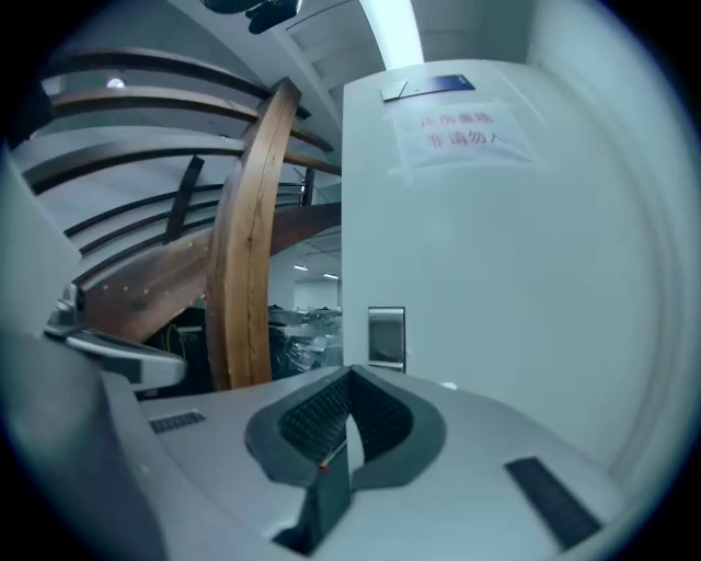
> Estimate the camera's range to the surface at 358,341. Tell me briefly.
The camera is separated from the surface at 358,341 by 0.302 m.
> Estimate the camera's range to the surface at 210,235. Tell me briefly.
The camera is separated from the surface at 210,235 by 0.437 m.
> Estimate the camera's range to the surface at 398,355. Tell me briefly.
The camera is separated from the surface at 398,355 by 0.267 m.
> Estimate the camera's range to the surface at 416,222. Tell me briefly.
The camera is separated from the surface at 416,222 by 0.277 m.
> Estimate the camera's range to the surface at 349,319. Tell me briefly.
The camera is separated from the surface at 349,319 by 0.313 m.
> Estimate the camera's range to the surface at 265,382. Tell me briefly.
The camera is separated from the surface at 265,382 by 0.445 m.
